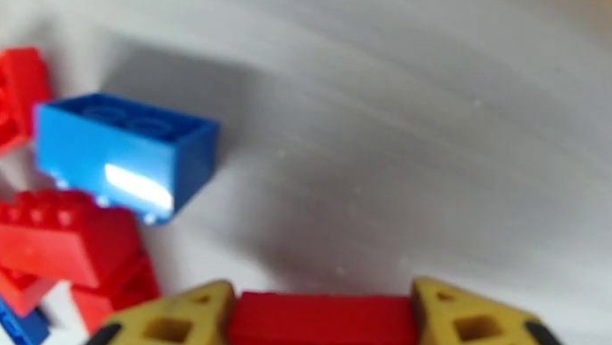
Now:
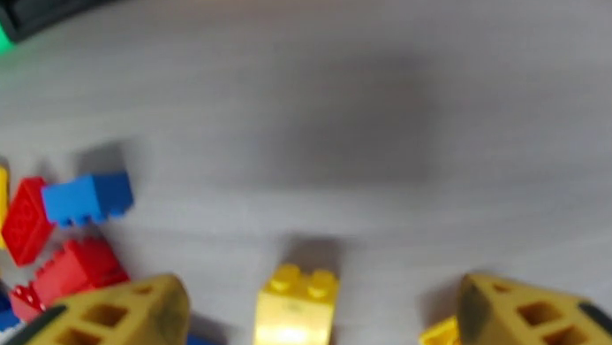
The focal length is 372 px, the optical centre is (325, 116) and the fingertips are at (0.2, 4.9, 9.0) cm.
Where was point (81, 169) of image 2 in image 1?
[121, 75]
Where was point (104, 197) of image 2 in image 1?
[182, 189]
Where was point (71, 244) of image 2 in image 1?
[78, 215]
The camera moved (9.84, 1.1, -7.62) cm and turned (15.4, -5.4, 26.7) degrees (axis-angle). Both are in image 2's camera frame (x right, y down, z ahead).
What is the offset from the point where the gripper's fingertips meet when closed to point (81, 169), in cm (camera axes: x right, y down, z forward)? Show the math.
Match in image 1: (121, 75)
Lens distortion: too large to triangulate
Depth ≈ 18.5 cm
Right of the camera ≈ -14.9 cm
Down from the camera ≈ 3.2 cm
From the fingertips = (right, down, depth) - fingertips = (-14.9, 3.2, 18.5) - (0.2, 4.9, 9.0) = (-15.1, -1.7, 9.5) cm
Between the fingers? no
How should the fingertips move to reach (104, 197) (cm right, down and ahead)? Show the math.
Match in image 1: (182, 189)
Lens distortion: too large to triangulate
Depth ≈ 15.5 cm
Right of the camera ≈ -11.0 cm
Down from the camera ≈ 4.0 cm
From the fingertips = (right, down, depth) - fingertips = (-11.0, 4.0, 15.5) - (0.2, 4.9, 9.0) = (-11.2, -0.9, 6.5) cm
Between the fingers? no
